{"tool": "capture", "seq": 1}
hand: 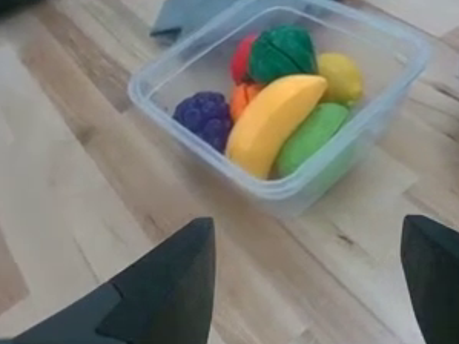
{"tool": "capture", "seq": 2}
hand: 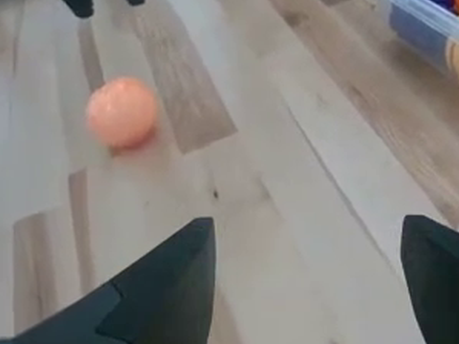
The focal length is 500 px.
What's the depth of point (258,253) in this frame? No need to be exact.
Approx. 307 millimeters.

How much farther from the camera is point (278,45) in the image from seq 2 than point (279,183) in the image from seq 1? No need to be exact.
157 millimeters.

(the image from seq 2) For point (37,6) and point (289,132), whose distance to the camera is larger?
Point (37,6).

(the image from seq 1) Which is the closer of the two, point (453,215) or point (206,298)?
Point (206,298).

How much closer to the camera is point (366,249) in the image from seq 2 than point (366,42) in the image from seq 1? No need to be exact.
78 millimeters.

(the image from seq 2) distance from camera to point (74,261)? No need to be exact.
Approx. 338 millimeters.

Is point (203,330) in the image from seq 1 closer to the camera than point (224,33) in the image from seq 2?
Yes.

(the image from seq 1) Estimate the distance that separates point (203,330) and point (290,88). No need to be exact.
Approx. 251 millimeters.

